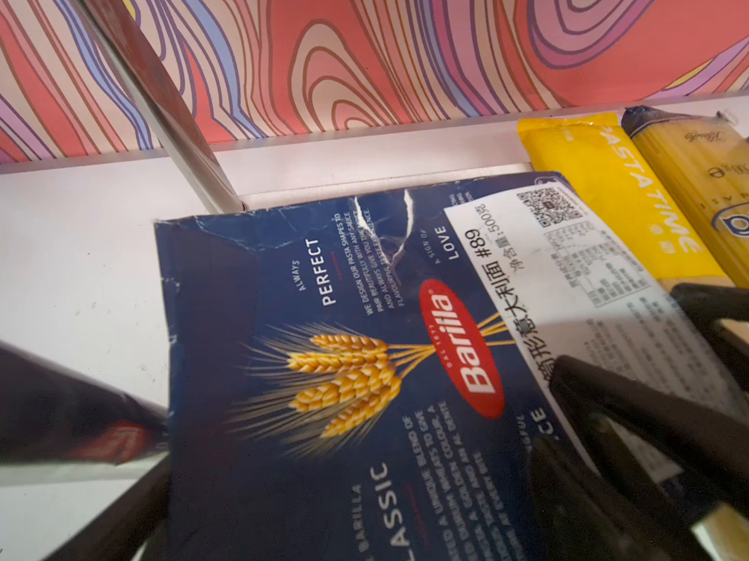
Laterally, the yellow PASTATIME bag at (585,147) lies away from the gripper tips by 17.4 centimeters right.
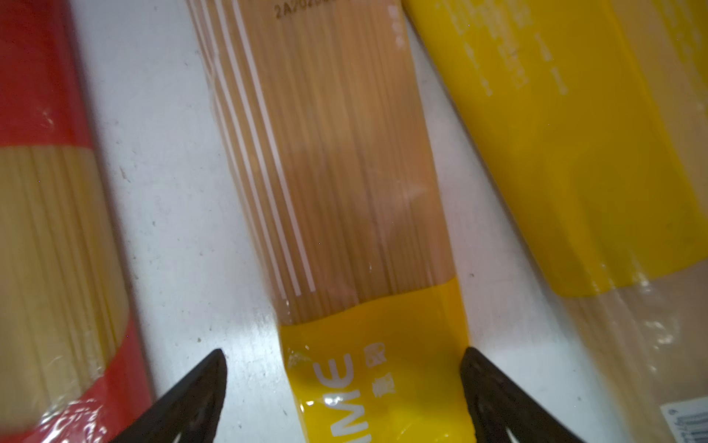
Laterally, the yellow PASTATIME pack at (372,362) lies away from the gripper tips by 1.1 centimeters right.
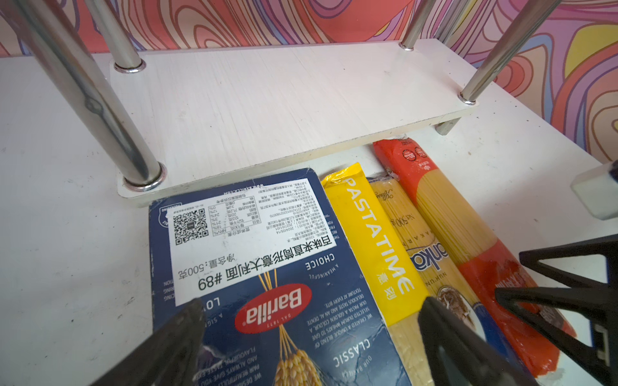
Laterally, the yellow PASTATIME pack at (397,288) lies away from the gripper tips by 8.1 centimeters right.
